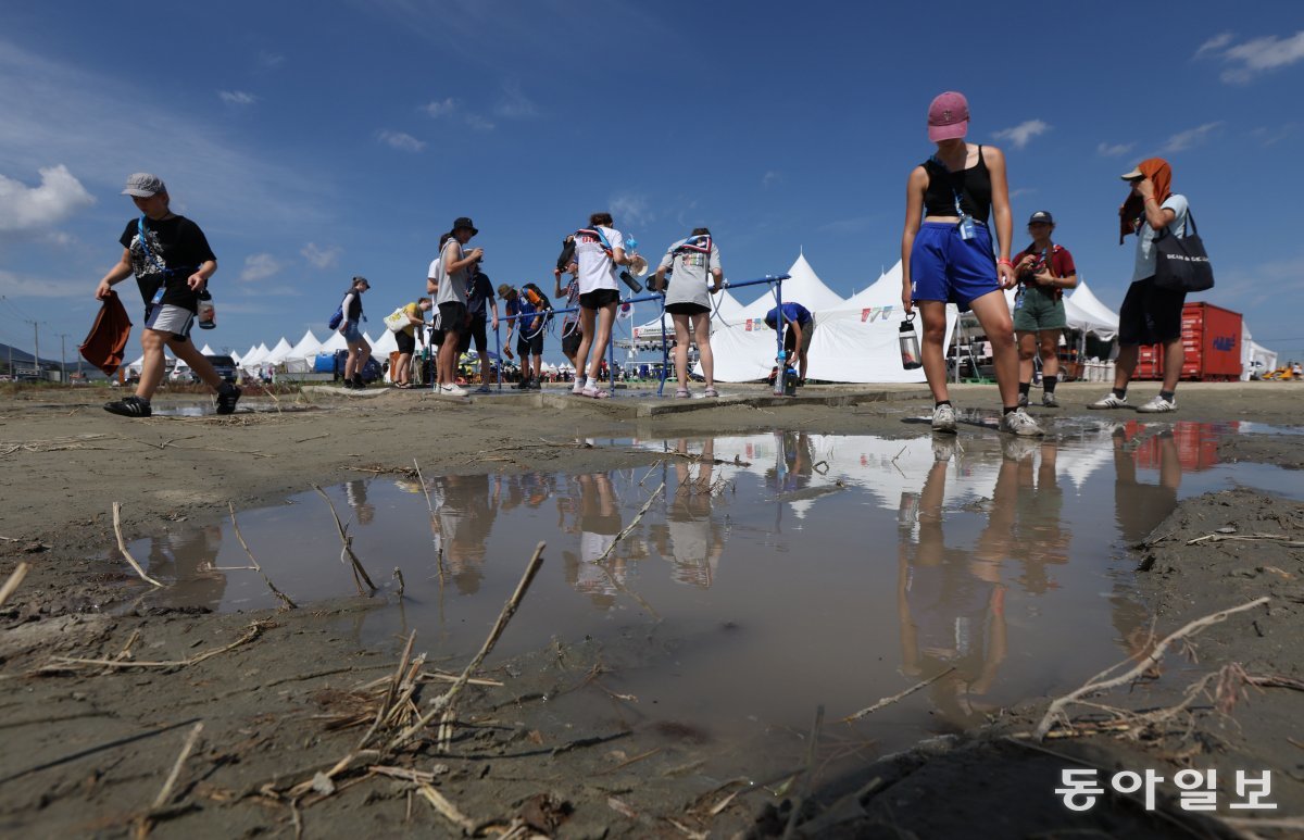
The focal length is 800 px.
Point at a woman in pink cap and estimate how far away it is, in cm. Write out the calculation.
Location: (961, 255)
Edge pixels: (943, 95), (1003, 430)
Apparent size = √((1003 − 943)² + (430 − 95)²) = 340 px
Actual size ≈ 185.6 cm
Depth = focal length × actual size ÷ apparent size = 800 × 185.6 ÷ 340 = 436.7 cm
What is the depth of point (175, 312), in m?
5.03
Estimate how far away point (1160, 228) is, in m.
5.32
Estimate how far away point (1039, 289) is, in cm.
639.9
